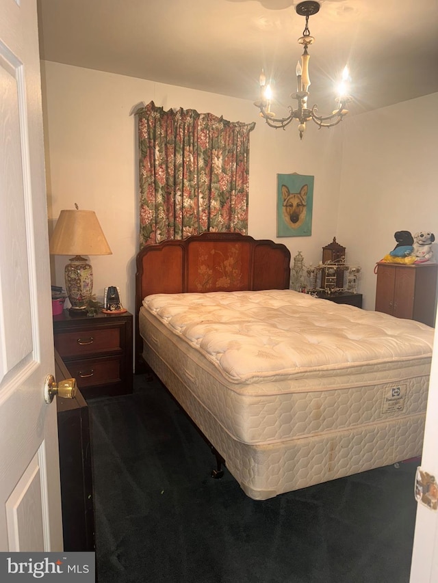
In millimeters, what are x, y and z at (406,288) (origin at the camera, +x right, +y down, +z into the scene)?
(1668, -24, 3475)

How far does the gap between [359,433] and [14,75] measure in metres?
1.81

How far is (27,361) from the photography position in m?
0.77

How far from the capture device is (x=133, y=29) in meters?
2.50

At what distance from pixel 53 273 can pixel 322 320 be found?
2215 millimetres

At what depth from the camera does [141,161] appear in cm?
337

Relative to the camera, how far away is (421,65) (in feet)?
9.63

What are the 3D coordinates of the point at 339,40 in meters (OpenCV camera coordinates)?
(0.80, -1.68, 2.60)

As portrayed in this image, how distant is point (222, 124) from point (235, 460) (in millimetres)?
3048

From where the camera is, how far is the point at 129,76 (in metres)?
3.32

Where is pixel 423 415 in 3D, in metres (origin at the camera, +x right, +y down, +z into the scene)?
(1.02, 0.62, 1.95)

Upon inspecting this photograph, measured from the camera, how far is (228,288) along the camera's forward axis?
12.7ft

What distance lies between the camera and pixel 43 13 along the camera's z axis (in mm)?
2312

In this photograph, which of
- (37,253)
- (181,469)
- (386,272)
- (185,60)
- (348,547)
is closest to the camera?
(37,253)

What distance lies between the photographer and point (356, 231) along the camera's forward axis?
4340 mm

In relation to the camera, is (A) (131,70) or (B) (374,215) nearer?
(A) (131,70)

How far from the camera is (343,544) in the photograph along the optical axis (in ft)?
5.31

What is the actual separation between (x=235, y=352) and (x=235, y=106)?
292cm

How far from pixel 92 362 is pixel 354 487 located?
76.8 inches

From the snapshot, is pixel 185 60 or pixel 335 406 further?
pixel 185 60

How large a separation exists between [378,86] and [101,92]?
2.37 m

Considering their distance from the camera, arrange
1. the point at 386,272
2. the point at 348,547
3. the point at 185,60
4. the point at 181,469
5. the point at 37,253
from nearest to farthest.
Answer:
the point at 37,253, the point at 348,547, the point at 181,469, the point at 185,60, the point at 386,272
